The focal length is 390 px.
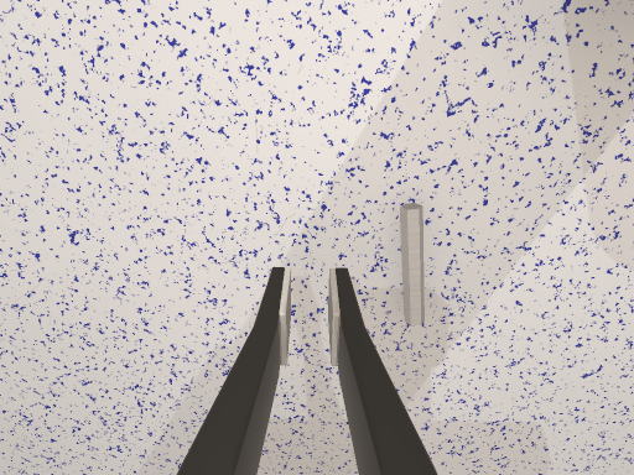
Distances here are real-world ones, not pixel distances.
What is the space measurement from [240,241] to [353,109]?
63 mm

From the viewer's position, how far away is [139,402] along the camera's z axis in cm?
18.4

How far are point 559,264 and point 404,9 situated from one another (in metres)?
0.106

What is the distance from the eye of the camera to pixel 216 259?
0.151 m

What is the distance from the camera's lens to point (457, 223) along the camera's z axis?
14.2cm

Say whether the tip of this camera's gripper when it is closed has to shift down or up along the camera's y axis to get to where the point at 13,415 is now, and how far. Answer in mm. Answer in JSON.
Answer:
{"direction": "down", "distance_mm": 68}

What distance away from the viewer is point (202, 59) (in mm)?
123

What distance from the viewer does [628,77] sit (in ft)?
0.396

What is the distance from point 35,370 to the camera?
17.8cm

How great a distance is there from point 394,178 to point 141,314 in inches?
4.55

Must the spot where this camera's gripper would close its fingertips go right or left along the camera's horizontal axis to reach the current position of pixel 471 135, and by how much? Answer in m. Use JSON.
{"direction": "right", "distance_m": 0.053}

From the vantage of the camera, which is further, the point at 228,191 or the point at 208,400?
the point at 208,400

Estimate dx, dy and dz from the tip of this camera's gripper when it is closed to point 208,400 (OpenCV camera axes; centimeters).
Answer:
(-4.8, 5.8, 5.4)

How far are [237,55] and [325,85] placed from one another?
0.029 m

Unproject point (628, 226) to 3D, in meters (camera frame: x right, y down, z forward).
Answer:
(0.111, -0.004, 0.140)

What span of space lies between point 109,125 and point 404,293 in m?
0.120

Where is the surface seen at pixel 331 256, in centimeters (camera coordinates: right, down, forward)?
(0.5, 0.7, 14.9)

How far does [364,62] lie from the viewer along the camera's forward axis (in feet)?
0.398

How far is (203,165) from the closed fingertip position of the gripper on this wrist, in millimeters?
57

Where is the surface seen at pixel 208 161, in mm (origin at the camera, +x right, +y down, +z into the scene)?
(-37, -26, 136)

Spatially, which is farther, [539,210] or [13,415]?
[13,415]

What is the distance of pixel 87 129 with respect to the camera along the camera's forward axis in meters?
0.133

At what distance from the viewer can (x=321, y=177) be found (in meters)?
0.137

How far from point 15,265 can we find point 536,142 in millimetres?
197

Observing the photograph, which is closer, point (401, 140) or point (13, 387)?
point (401, 140)
